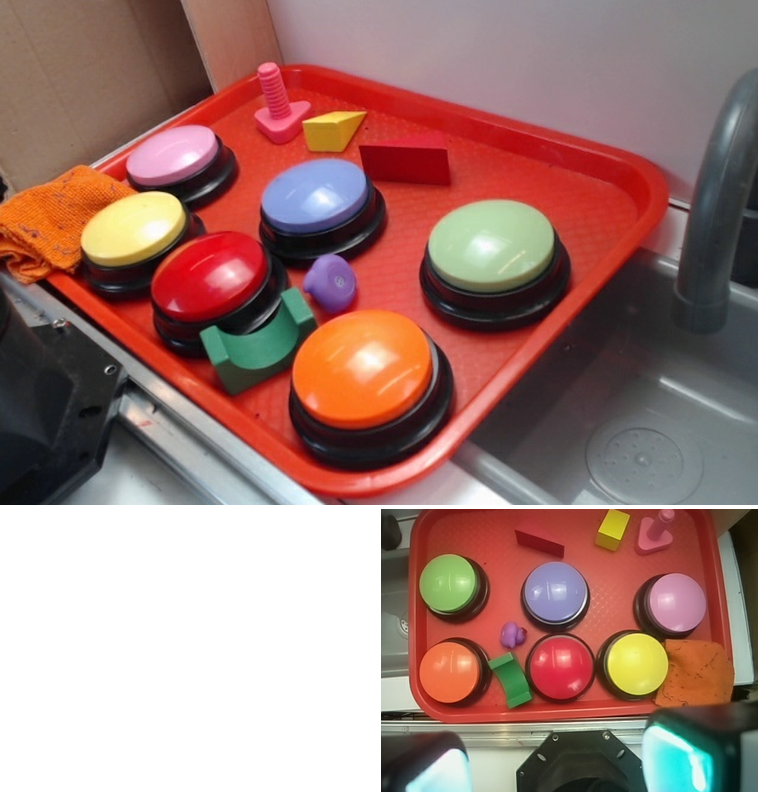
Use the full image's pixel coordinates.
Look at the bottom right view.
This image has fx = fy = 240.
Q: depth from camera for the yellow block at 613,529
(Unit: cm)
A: 29.7
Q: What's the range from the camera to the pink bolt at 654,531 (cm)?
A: 29.4
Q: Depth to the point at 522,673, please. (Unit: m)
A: 0.283
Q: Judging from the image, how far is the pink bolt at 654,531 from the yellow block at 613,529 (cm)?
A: 5.0
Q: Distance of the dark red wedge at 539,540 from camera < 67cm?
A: yes
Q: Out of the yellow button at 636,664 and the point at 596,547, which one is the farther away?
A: point at 596,547
